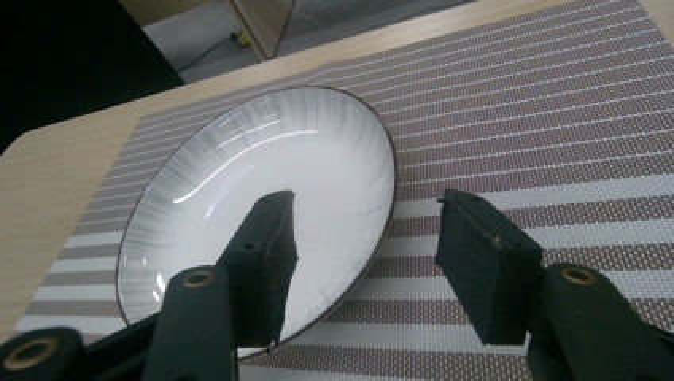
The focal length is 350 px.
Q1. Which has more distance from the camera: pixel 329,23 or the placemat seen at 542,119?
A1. Pixel 329,23.

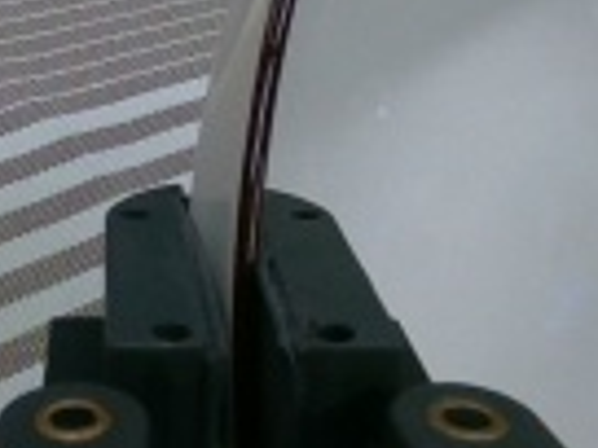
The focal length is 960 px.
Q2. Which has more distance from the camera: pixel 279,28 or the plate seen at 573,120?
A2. The plate seen at 573,120.

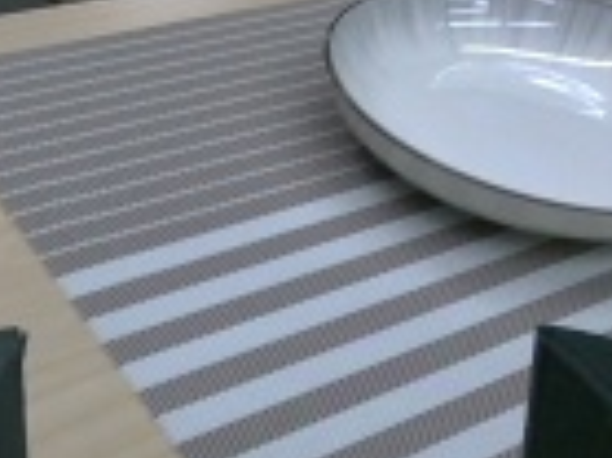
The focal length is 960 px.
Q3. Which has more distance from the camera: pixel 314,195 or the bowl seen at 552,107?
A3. The bowl seen at 552,107.

